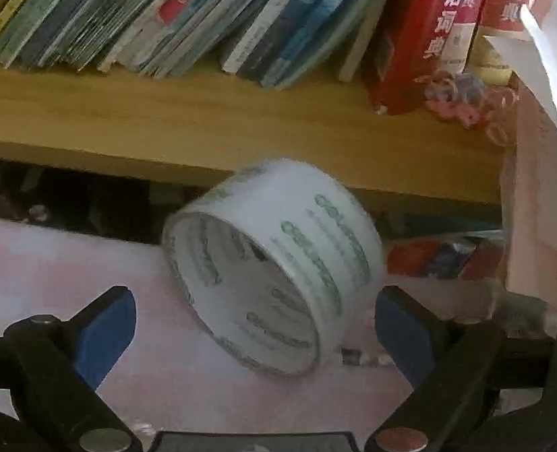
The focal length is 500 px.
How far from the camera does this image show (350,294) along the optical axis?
0.581ft

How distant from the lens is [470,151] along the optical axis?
0.284 metres

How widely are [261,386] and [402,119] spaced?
177mm

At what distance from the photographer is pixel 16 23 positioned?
257 millimetres

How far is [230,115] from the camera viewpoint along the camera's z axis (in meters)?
0.276

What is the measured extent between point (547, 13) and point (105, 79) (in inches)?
10.15

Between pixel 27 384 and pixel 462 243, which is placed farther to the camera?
pixel 462 243

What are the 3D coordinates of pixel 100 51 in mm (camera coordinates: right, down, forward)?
(-107, -104, 277)

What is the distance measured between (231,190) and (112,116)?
118 millimetres

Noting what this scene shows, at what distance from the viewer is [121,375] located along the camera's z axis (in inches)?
8.06

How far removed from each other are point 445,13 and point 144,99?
6.97 inches

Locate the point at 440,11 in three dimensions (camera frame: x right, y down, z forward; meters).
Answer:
(0.089, -0.114, 0.245)

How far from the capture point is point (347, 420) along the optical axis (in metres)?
0.205

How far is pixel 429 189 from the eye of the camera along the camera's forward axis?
25.8 cm

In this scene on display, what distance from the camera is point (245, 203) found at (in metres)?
0.174

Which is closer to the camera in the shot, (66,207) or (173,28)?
(173,28)

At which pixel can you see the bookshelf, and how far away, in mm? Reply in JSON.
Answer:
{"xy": [106, 123], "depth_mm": 257}

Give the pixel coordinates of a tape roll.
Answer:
(276, 264)

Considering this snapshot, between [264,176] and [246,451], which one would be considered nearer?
[246,451]
